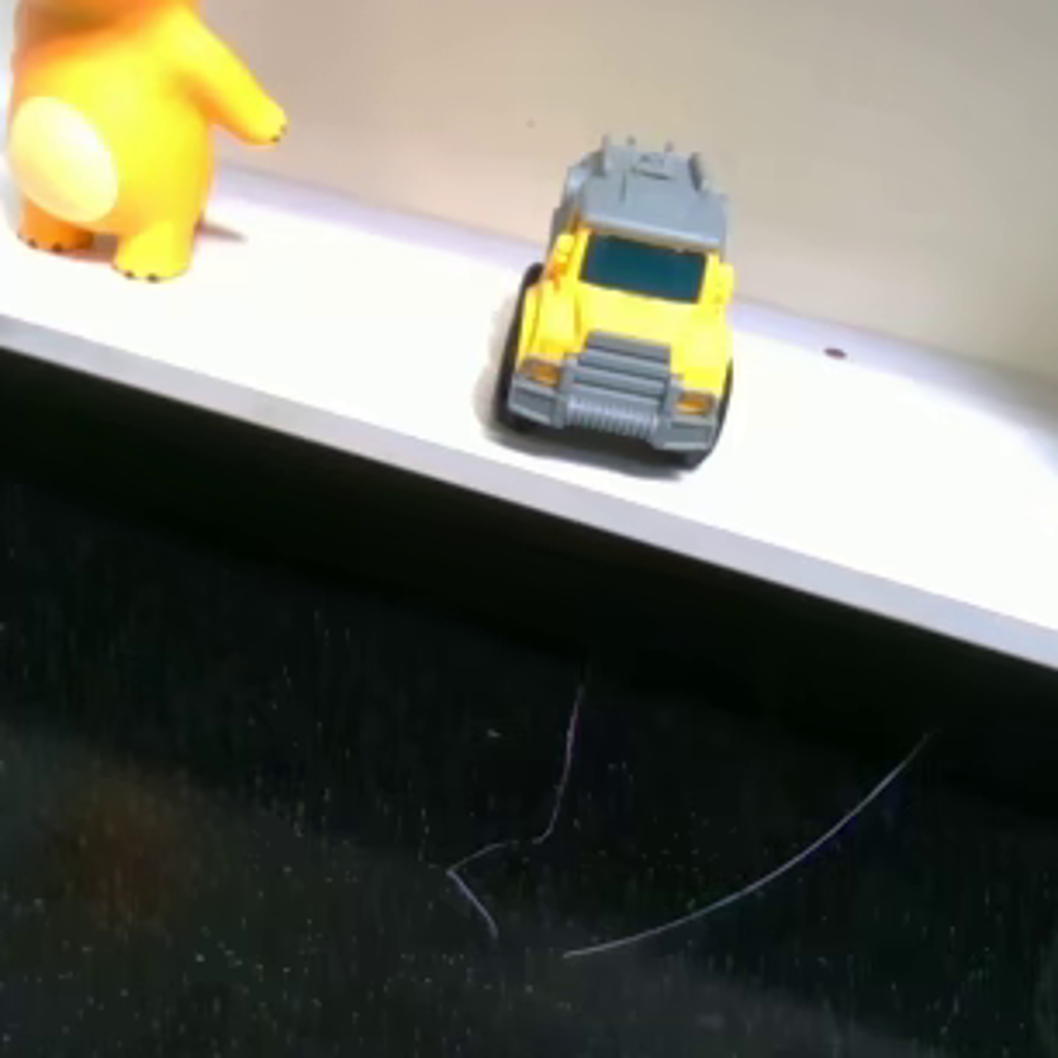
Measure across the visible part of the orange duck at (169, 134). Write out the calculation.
Actual size ≈ 8.7 cm
Edge pixels: (8, 134), (285, 134)
Size in the image = 285 - 8 = 277 px
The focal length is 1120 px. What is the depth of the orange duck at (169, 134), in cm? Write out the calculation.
Distance = focal length · actual size / size in the image = 1120 · 8.7 / 277 = 35.2 cm
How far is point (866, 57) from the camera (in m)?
0.398
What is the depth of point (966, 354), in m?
0.442
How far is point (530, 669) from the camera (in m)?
0.384
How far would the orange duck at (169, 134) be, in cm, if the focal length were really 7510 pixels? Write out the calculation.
Distance = focal length · actual size / size in the image = 7510 · 8.7 / 277 = 235.9 cm
